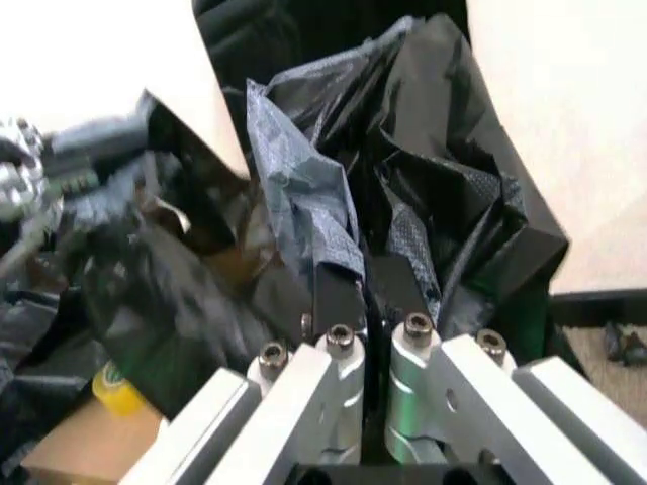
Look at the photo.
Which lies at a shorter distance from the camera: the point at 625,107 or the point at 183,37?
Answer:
point at 625,107
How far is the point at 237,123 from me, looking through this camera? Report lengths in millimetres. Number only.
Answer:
399
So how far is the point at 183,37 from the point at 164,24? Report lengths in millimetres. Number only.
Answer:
28
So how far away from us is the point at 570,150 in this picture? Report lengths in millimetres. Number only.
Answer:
392
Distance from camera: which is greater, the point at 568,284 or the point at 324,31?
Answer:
point at 568,284
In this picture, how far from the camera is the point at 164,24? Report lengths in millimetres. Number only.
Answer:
435
